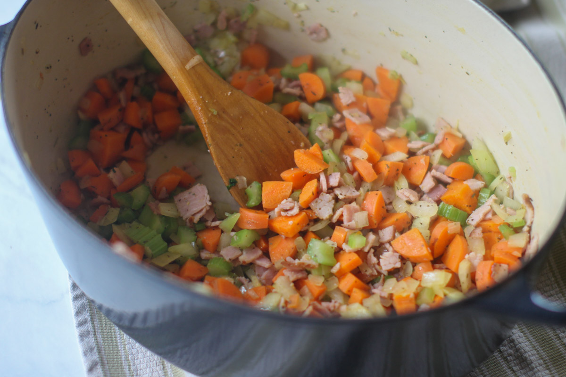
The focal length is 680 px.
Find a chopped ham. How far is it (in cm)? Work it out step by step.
Location: (193, 203)
Endpoints: (183, 218), (205, 186)
Apparent size = sqrt((205 - 183)**2 + (218 - 186)**2) = 39 px
Actual size ~ 2.0 cm
Depth = focal length * actual size / apparent size = 680 * 2.0 / 39 = 34.9 cm
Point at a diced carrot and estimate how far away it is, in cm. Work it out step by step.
Location: (412, 246)
Endpoints: (396, 237), (432, 258)
Apparent size = sqrt((432 - 396)**2 + (258 - 237)**2) = 42 px
Actual size ~ 2.0 cm
Depth = focal length * actual size / apparent size = 680 * 2.0 / 42 = 32.4 cm
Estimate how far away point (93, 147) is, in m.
0.367
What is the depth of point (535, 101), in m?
0.313
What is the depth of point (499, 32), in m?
0.320
